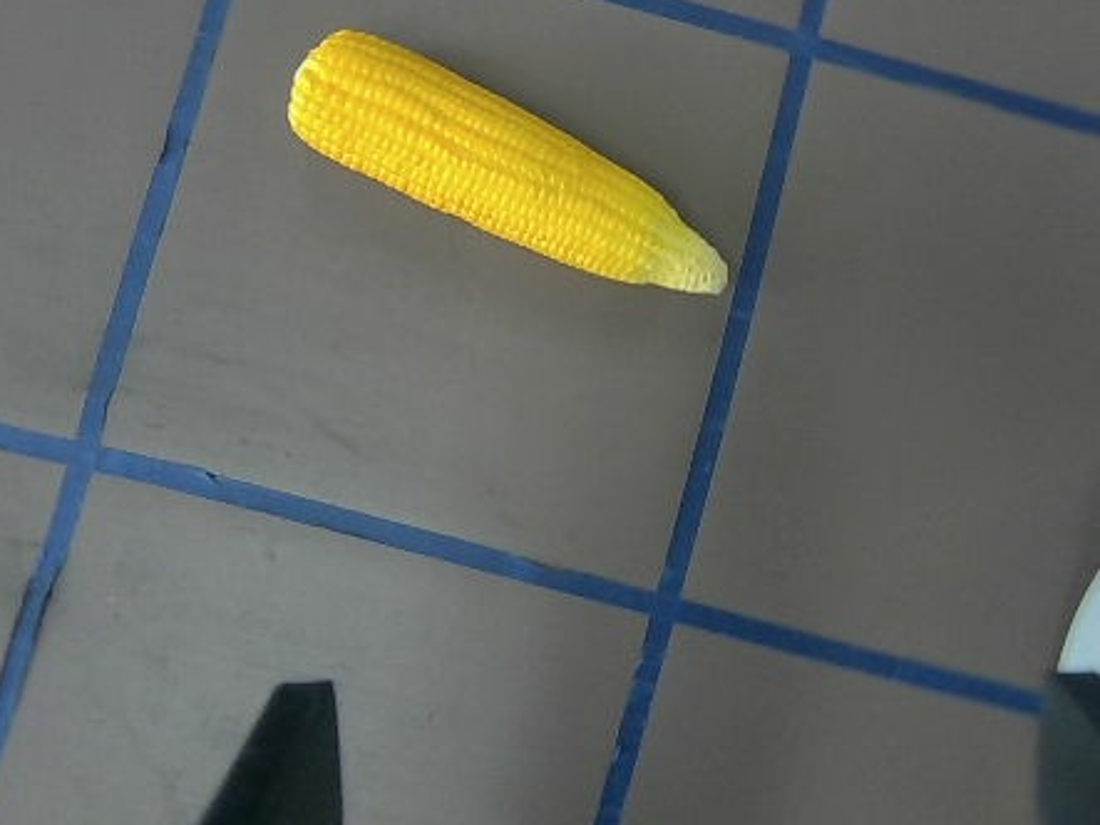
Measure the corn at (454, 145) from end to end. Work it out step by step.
Physical size ~ 18.1 cm
Endpoints: (298, 70), (725, 275)
Size in the image = sqrt((725 - 298)**2 + (275 - 70)**2) = 474 px
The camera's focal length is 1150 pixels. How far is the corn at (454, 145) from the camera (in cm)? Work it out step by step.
Depth = focal length * physical size / size in the image = 1150 * 18.1 / 474 = 43.9 cm
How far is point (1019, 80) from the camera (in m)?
0.489
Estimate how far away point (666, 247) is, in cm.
44.2
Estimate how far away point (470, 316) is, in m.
0.470
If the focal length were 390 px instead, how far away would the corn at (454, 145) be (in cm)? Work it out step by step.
Depth = focal length * physical size / size in the image = 390 * 18.1 / 474 = 14.9 cm
